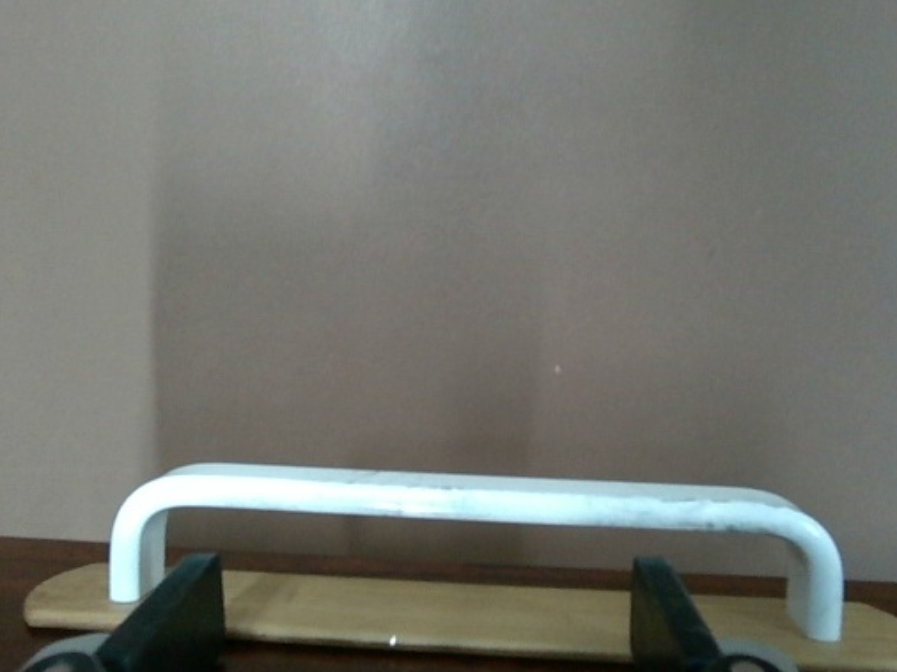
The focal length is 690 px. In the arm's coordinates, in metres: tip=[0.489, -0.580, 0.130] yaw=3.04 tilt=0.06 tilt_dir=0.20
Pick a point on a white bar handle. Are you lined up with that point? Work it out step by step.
White bar handle: at (215, 484)
Where the gripper would land: (428, 593)
Gap right in the picture ≈ -0.053 m
Gap up in the picture ≈ 0.026 m
Picture right, in the arm's axes = (cos(yaw), sin(yaw)) = (cos(3.04), sin(3.04)) = (-0.995, 0.101)
Picture up, in the arm's axes = (-sin(yaw), cos(yaw)) = (-0.101, -0.995)
Move = gap right · picture right + gap up · picture up = -0.053 · (-0.995, 0.101) + 0.026 · (-0.101, -0.995) = (0.050, -0.031) m
Goal = tip + move = (0.489, -0.580) + (0.050, -0.031) = (0.539, -0.611) m
Distance to move = √(0.050² + (-0.031)²) = 0.059 m
Lined up (within 0.02 m)? 0.059 ≥ 0.02, so no
